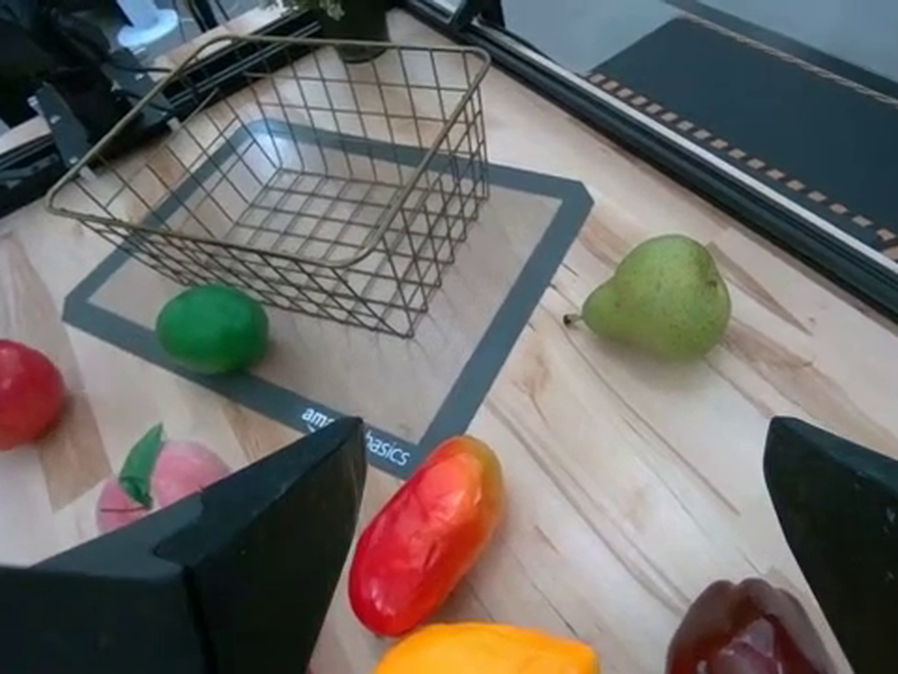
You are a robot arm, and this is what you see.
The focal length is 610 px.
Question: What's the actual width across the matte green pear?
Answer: 7.6 centimeters

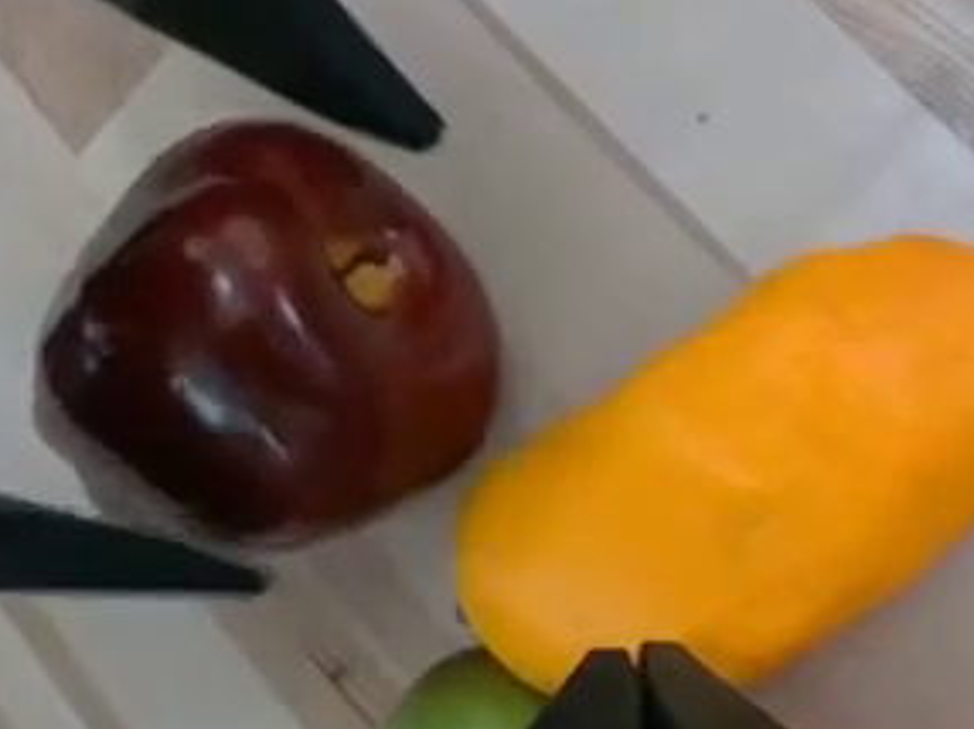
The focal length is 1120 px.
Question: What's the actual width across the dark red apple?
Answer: 6.6 centimeters

